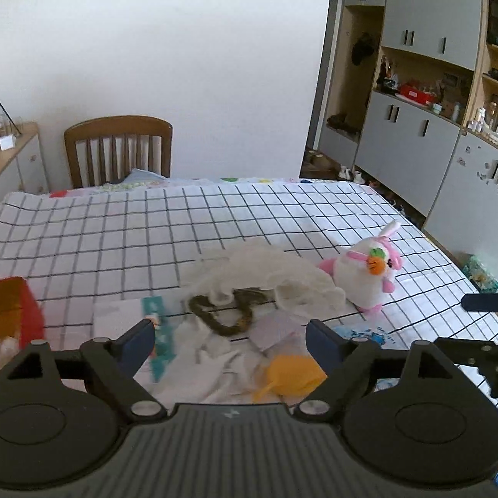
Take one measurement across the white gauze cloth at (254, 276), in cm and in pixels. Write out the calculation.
Real size: about 20.8 cm
Edges: (194, 265), (344, 293)
Apparent size = sqrt((344 - 194)^2 + (293 - 265)^2) = 153 px
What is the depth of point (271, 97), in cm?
117.9
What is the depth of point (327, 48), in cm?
233.3
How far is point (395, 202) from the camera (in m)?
2.216
